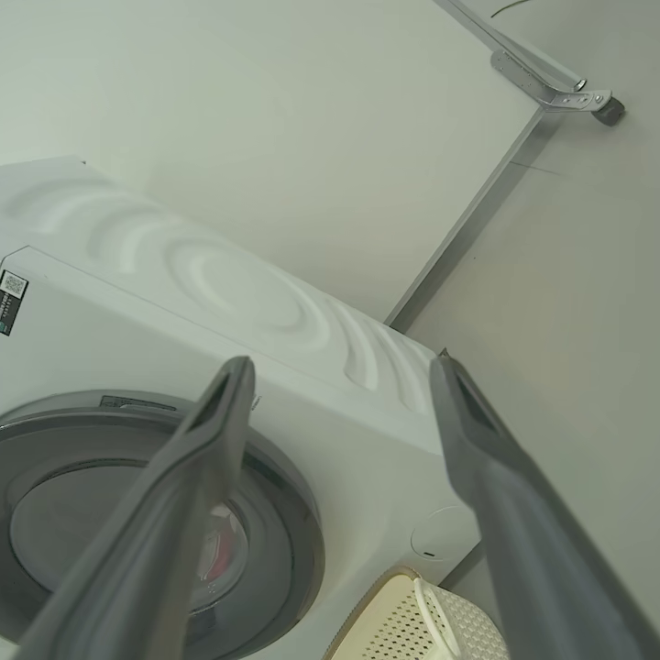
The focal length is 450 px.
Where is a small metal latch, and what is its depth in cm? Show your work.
Location: (596, 102)
Edges: (495, 69), (620, 117)
Size in pixels = sqrt((620 - 495)^2 + (117 - 69)^2) = 134 px
True size: about 25.8 cm
Distance = focal length * true size / size in pixels = 450 * 25.8 / 134 = 86.6 cm
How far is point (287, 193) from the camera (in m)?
0.936
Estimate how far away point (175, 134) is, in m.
0.860
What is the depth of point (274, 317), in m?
0.630
